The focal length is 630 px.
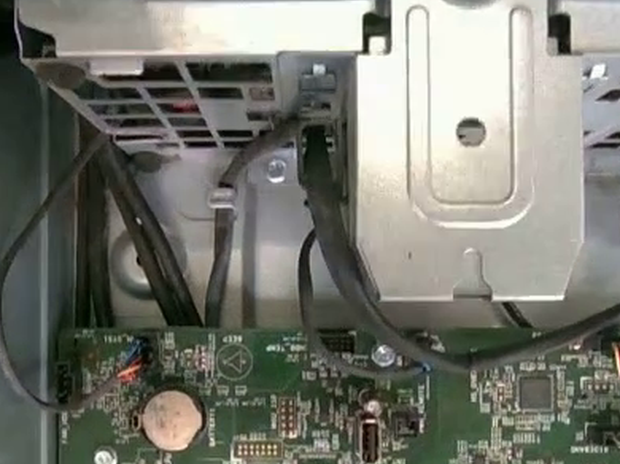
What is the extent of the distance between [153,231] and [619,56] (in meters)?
0.150

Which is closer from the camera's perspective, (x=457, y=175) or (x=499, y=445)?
(x=457, y=175)

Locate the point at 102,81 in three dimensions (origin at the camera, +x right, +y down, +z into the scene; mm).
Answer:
(-50, -36, 156)

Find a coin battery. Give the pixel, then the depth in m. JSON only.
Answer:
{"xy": [170, 415], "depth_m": 0.202}

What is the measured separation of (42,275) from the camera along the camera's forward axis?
204 millimetres

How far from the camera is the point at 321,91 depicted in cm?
15.7

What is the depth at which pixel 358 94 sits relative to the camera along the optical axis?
13.8 cm

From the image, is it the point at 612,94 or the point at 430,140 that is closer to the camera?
the point at 430,140

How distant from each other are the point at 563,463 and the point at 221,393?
0.118 metres

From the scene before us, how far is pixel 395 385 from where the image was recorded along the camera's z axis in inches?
8.28

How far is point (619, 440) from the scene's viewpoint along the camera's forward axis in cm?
20.6

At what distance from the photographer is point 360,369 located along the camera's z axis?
207 millimetres

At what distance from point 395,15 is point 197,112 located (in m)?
0.067

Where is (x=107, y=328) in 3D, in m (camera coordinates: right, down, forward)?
(-0.069, 0.033, 0.211)

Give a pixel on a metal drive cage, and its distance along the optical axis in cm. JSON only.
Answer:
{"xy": [469, 113], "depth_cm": 13.7}

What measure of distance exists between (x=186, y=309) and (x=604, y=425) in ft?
0.490

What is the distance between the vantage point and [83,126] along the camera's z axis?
0.218 meters

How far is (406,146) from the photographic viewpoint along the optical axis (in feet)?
0.446
